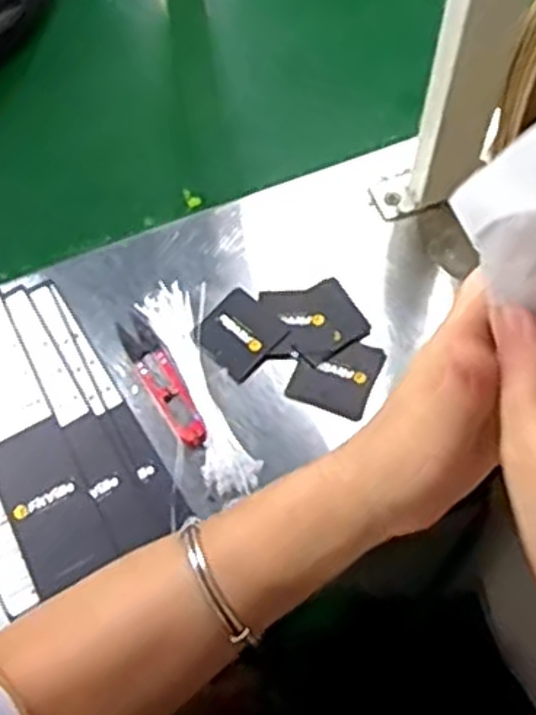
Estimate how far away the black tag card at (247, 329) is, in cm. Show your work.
Edges: (213, 361), (266, 309)
Actual size ≈ 5.0 cm
Apparent size = √((266 - 213)² + (361 - 309)²) = 74 px
Focal length ≈ 880 px
Distance = focal length · actual size / apparent size = 880 · 5.0 / 74 = 59.5 cm
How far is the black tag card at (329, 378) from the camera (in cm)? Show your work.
Edges: (297, 361), (373, 387)
Actual size ≈ 5.2 cm
Apparent size = √((373 - 297)² + (387 - 361)²) = 80 px
Distance = focal length · actual size / apparent size = 880 · 5.2 / 80 = 57.2 cm
